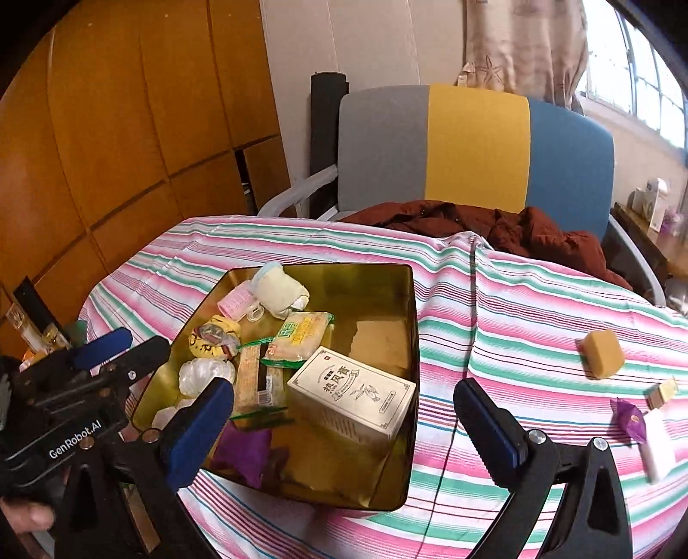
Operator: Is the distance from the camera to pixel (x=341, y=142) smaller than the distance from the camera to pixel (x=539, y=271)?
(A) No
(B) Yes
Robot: (A)
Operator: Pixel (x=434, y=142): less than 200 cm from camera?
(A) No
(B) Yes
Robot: (B)
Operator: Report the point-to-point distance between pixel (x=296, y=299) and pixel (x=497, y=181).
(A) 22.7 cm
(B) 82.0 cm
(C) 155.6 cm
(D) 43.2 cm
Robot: (B)
